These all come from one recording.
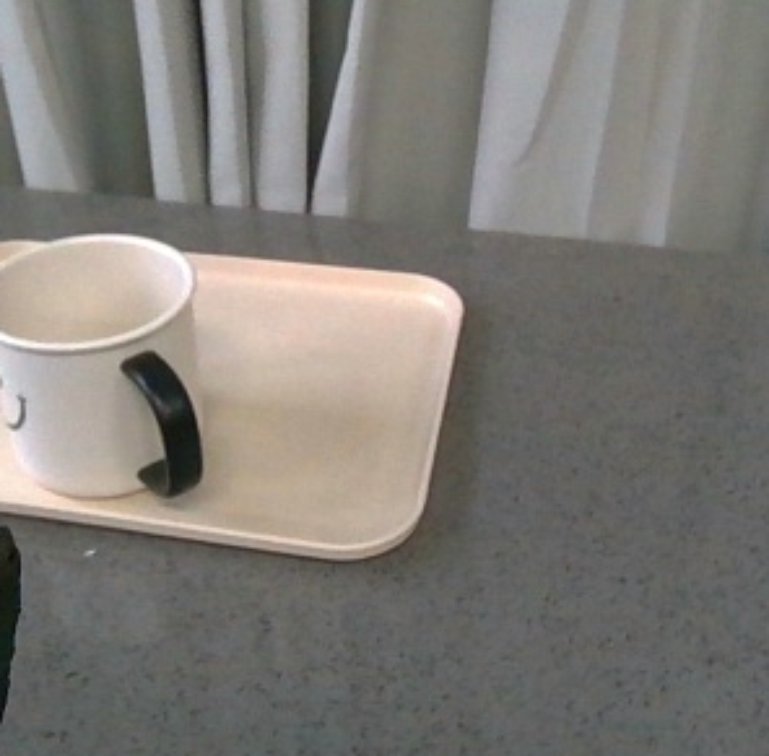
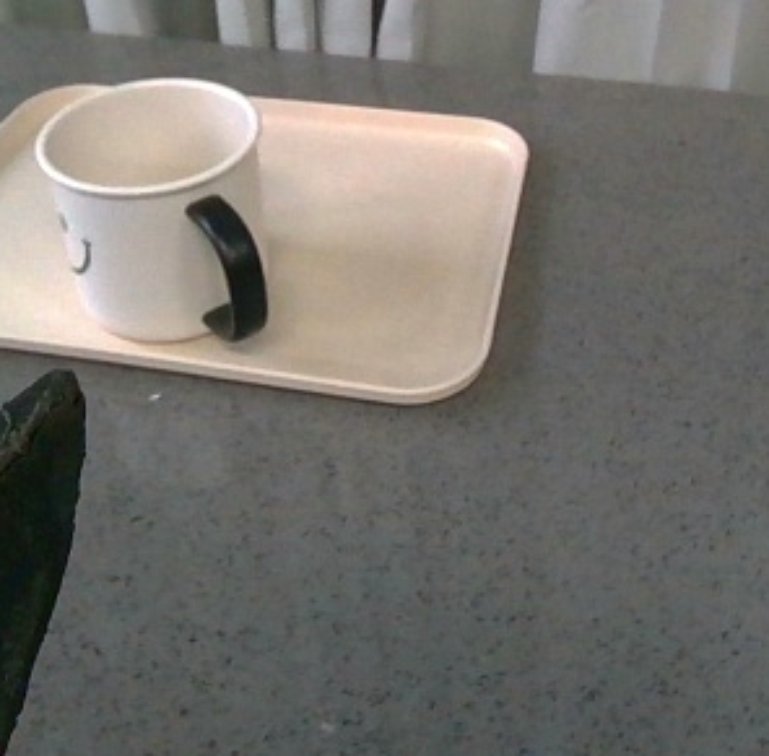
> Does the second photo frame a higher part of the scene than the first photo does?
No
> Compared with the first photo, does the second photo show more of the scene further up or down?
Down
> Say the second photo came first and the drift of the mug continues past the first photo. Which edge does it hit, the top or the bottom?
The bottom
